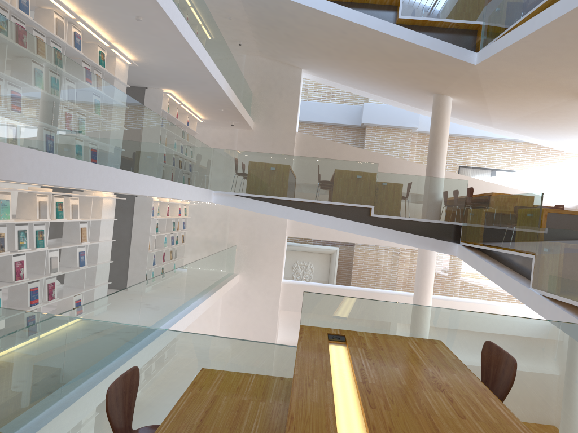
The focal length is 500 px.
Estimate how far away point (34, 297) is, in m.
5.677
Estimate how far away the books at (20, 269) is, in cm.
535.0
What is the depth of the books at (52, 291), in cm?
606.3
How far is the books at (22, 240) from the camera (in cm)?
535.7
